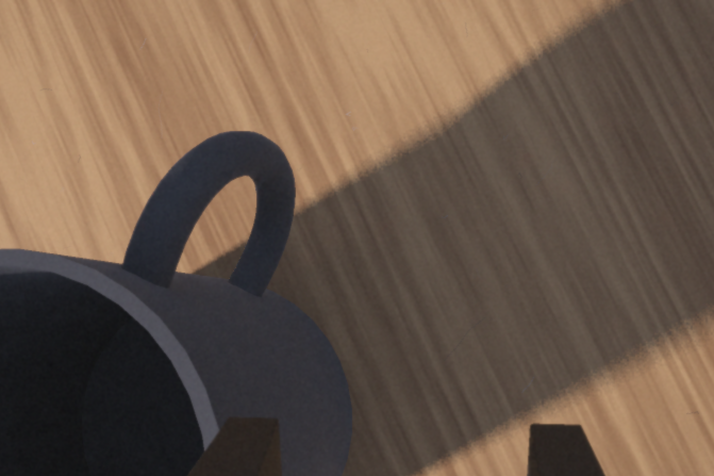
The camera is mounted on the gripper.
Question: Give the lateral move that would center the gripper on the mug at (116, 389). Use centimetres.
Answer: 9.2 cm to the left.

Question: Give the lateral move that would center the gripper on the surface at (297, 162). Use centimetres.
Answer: 4.0 cm to the left.

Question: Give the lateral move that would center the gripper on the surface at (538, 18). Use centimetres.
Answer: 3.2 cm to the right.

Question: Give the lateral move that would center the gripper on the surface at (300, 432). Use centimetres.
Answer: 2.7 cm to the left.

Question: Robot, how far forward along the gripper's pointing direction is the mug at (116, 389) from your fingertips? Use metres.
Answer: Approximately 0.115 m.

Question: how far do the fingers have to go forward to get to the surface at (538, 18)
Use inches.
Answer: Approximately 6.0 in.

